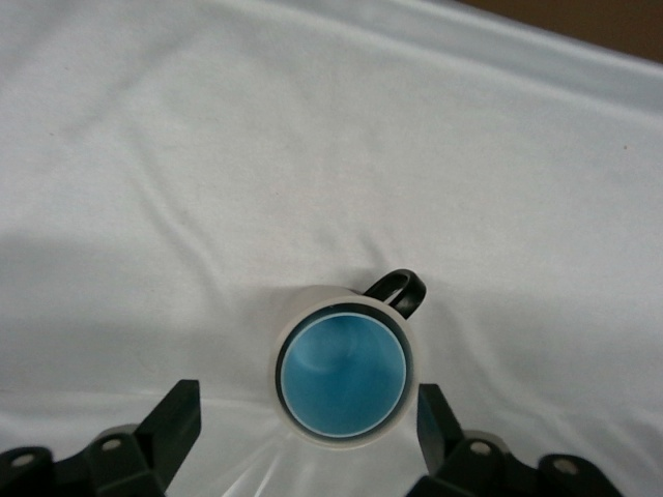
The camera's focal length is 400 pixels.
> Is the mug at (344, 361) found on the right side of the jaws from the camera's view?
yes
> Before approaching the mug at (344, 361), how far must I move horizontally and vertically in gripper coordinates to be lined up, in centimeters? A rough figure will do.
right: 2 cm and down: 3 cm
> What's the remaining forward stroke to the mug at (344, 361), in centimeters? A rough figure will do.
14 cm
